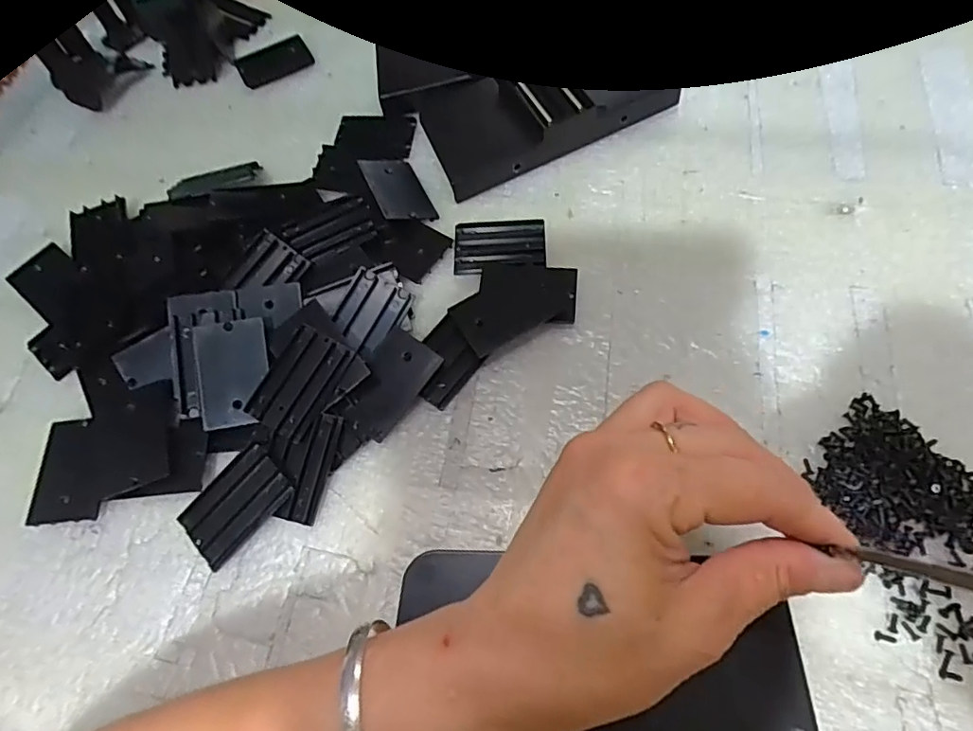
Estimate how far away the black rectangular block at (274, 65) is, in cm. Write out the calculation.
Endpoints: (240, 76), (308, 48)
True span ~ 5.6 cm
Span in pixels = sqrt((308 - 240)**2 + (76 - 48)**2) = 74 px
Focal length ~ 560 px
Depth = focal length * true span / span in pixels = 560 * 5.6 / 74 = 42.4 cm
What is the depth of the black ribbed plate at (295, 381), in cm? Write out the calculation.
Endpoints: (332, 338), (263, 429)
True span ~ 5.9 cm
Span in pixels = sqrt((332 - 263)**2 + (429 - 338)**2) = 114 px
Depth = focal length * true span / span in pixels = 560 * 5.9 / 114 = 29.0 cm
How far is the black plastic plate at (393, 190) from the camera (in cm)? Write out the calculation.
Endpoints: (358, 161), (438, 218)
True span ~ 6.2 cm
Span in pixels = sqrt((438 - 358)**2 + (218 - 161)**2) = 98 px
Depth = focal length * true span / span in pixels = 560 * 6.2 / 98 = 35.4 cm
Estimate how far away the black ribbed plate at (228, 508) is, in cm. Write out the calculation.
Endpoints: (194, 545), (276, 464)
True span ~ 5.7 cm
Span in pixels = sqrt((276 - 194)**2 + (545 - 464)**2) = 115 px
Depth = focal length * true span / span in pixels = 560 * 5.7 / 115 = 27.8 cm
